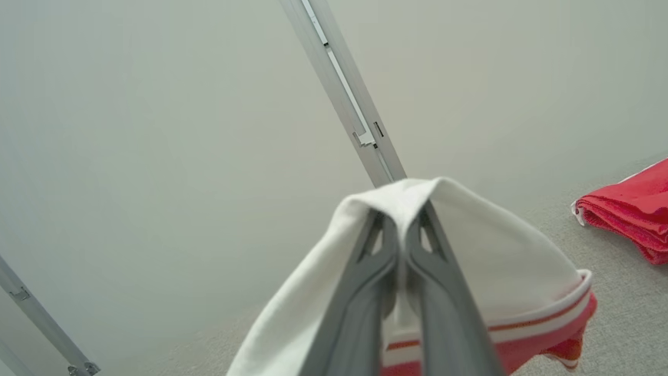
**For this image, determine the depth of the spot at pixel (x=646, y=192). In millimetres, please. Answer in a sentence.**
In this image, the depth of the spot at pixel (x=646, y=192) is roughly 303 millimetres.

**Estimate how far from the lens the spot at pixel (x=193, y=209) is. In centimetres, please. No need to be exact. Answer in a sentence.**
Along the camera's viewing axis, the spot at pixel (x=193, y=209) is 88 centimetres out.

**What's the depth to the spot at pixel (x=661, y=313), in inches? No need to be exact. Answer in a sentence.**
The depth of the spot at pixel (x=661, y=313) is 9 inches.

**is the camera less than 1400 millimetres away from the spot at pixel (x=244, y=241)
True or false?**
true

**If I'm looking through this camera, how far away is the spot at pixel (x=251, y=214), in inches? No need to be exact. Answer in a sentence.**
The spot at pixel (x=251, y=214) is at a depth of 34 inches.

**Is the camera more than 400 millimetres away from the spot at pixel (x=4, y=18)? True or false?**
true

